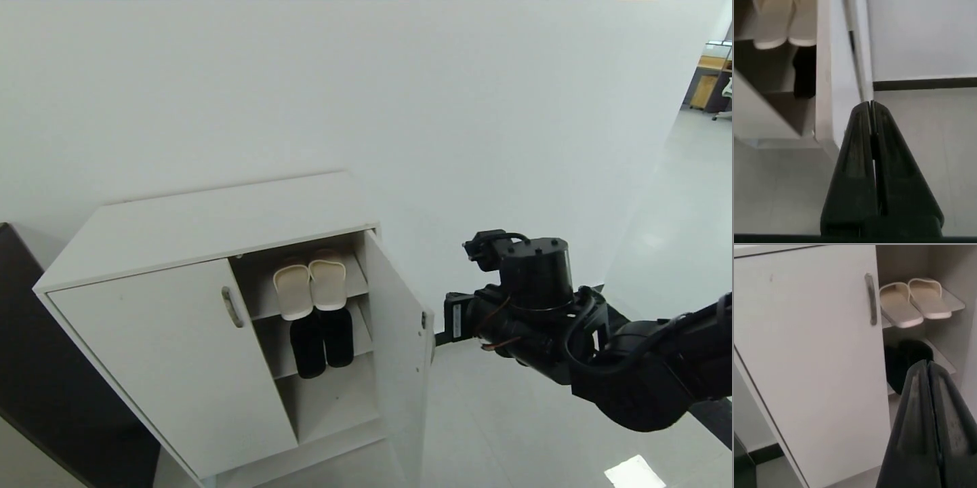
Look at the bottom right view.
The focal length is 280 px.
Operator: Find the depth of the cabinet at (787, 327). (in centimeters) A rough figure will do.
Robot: 51
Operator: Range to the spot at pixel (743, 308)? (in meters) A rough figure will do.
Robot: 0.47
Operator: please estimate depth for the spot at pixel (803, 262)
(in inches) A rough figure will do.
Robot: 18
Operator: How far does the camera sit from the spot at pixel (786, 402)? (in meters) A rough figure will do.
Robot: 0.60
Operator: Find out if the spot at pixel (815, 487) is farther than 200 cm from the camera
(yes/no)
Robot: No.
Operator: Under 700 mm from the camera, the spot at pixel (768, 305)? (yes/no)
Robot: Yes.
